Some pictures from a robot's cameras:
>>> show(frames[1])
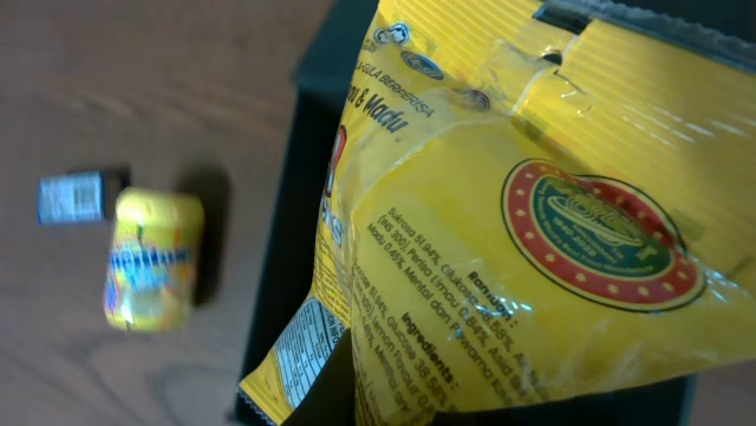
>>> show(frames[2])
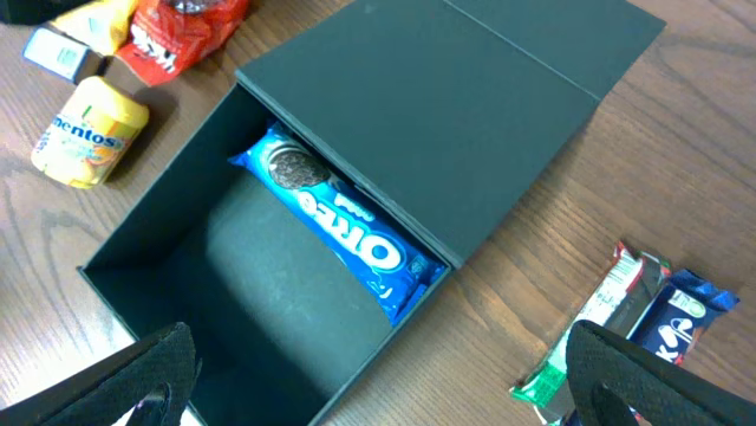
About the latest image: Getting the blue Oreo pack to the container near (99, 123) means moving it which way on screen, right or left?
Left.
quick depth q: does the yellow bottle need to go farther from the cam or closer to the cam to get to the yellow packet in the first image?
Closer.
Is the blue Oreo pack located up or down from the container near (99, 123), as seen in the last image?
Down.
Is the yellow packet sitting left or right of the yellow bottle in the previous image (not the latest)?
Right.
